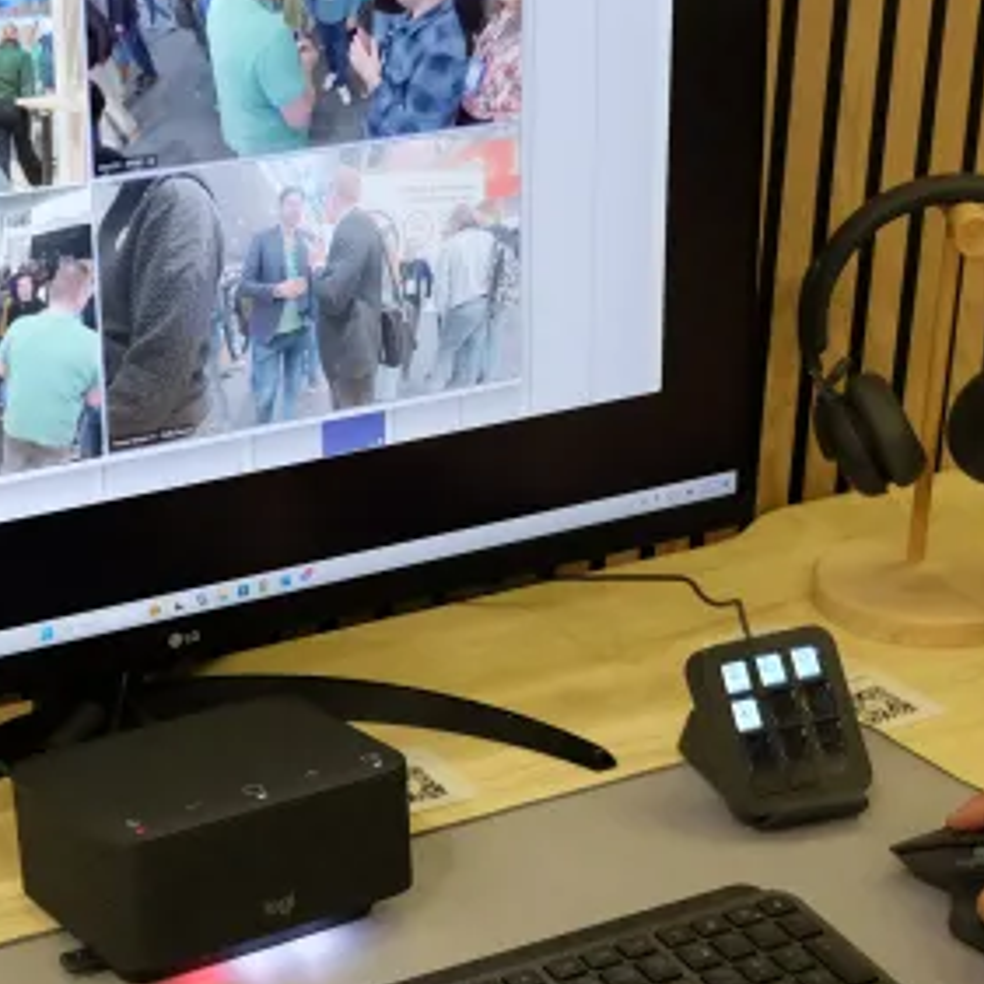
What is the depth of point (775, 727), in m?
1.35
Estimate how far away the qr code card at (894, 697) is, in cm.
150.5
